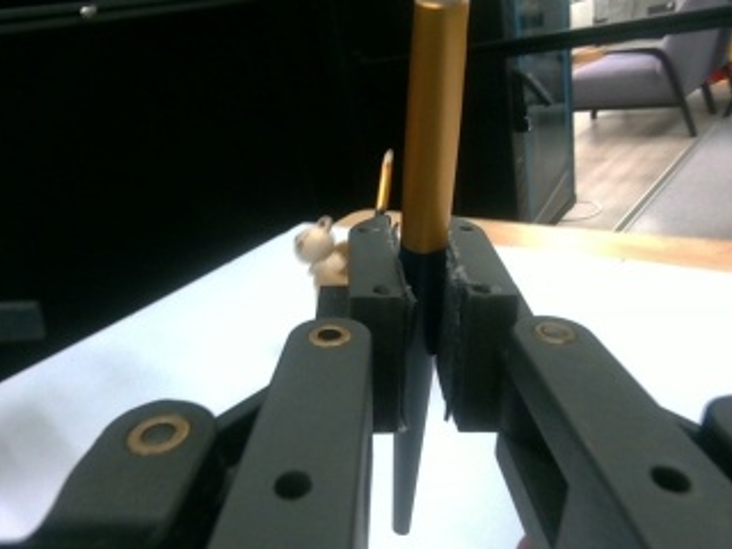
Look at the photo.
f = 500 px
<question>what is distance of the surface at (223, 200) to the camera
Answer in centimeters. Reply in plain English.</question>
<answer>About 123.7 cm.</answer>
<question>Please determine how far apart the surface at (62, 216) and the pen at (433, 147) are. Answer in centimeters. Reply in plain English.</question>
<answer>It comes to 108.7 cm.</answer>
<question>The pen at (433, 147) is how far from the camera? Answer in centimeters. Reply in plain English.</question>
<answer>Looks like 8.8 cm.</answer>
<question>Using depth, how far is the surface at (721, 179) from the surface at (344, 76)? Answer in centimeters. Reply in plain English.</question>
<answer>About 190.8 cm apart.</answer>
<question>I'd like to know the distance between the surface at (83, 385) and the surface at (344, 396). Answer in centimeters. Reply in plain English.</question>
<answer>42.6 cm or so.</answer>
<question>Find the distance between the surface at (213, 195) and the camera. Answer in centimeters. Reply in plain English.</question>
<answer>Looks like 121.8 cm.</answer>
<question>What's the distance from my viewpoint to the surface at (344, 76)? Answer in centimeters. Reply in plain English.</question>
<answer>It's about 137.0 cm away.</answer>
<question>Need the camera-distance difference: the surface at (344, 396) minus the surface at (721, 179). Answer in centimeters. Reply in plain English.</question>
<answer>Something like -217.3 cm.</answer>
